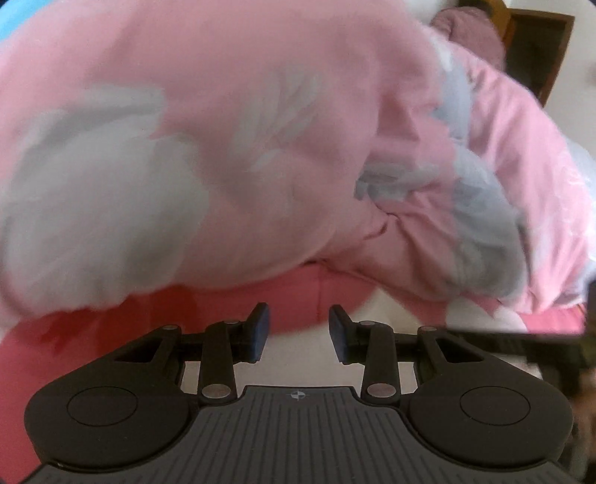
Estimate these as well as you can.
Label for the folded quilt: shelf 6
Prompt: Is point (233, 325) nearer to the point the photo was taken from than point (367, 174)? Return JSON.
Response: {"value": true}

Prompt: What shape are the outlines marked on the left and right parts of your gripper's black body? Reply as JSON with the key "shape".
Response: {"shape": "oval"}

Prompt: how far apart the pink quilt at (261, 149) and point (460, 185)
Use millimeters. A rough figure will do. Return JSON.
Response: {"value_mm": 181}

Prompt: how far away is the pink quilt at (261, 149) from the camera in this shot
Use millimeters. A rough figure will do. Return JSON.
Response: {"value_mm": 102}

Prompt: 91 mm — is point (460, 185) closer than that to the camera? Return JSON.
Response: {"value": false}

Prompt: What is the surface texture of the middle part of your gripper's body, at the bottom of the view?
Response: Ridged with fine parallel lines

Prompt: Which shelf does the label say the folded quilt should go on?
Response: Shelf 6

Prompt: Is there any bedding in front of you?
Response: Yes, there is a bulky quilt in front of you.

